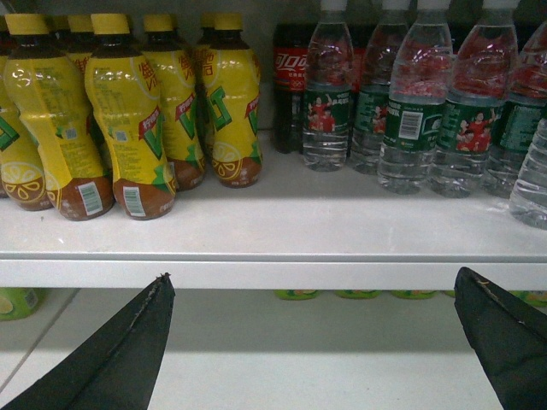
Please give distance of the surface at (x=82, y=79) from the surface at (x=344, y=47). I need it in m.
It's about 0.298 metres.
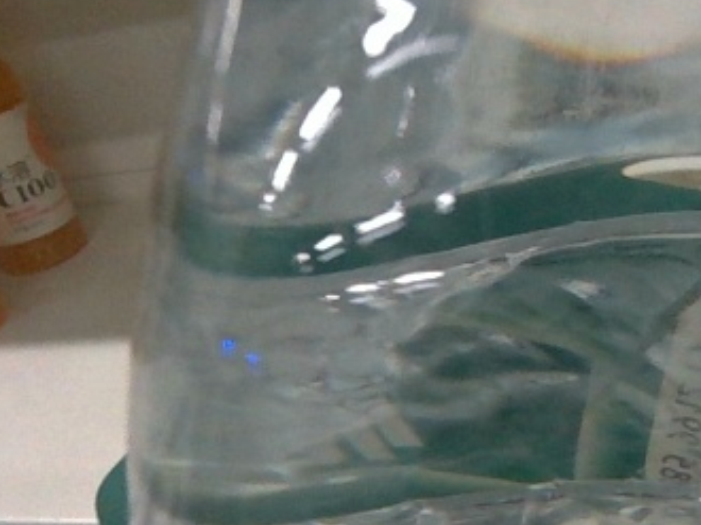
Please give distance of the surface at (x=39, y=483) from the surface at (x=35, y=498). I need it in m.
It's about 0.010 metres.
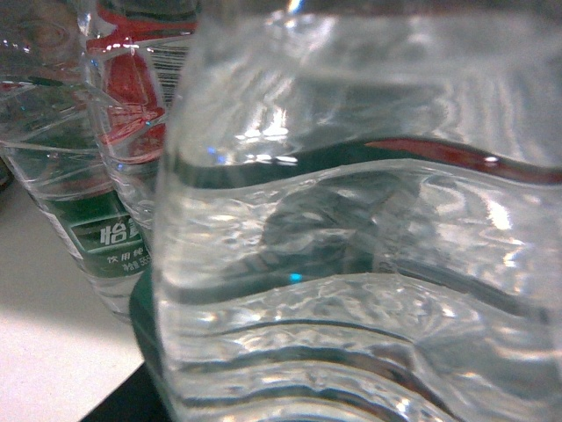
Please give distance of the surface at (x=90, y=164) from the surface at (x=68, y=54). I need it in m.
It's about 0.041 metres.
